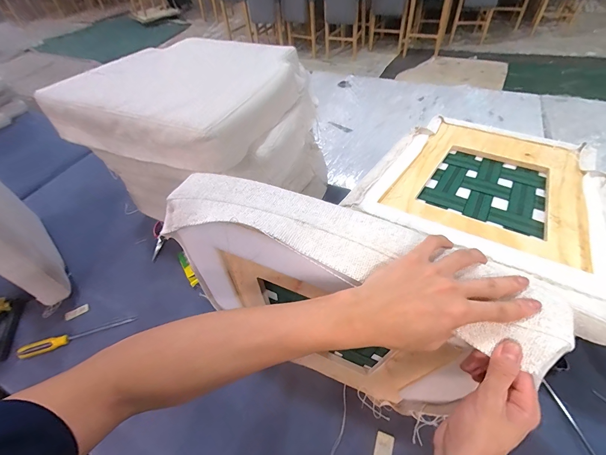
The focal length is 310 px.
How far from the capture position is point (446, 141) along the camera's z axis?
2.549ft

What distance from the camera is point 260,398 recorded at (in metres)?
0.71

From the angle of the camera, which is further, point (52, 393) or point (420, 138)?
point (420, 138)

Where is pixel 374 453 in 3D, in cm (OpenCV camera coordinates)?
(14.6, 45.8, 62.5)

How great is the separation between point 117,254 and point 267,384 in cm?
72.6

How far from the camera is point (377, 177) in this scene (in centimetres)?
68.8

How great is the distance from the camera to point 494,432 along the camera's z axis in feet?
0.94

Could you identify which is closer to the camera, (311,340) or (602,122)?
(311,340)

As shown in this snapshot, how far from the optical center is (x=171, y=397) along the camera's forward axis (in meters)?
0.30

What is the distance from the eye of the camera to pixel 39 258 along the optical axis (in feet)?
2.56

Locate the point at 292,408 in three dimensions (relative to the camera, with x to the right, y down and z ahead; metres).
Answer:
(-0.024, 0.405, 0.687)

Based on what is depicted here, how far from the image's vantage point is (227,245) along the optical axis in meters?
0.42

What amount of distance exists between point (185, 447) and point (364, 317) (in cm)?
62.3

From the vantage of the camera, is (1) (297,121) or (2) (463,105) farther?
(2) (463,105)

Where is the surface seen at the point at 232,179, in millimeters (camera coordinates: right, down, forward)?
(-100, -68, 435)

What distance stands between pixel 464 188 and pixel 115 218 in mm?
1208

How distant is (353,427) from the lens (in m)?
0.66

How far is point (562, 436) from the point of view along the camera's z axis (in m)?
0.62

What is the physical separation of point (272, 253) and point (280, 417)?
0.47 meters

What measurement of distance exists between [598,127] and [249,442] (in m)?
2.06

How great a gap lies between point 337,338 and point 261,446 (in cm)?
51.7

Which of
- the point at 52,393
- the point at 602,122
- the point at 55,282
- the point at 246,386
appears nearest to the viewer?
the point at 52,393

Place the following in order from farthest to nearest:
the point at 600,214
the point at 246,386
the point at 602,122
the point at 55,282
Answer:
the point at 602,122 > the point at 55,282 > the point at 246,386 > the point at 600,214
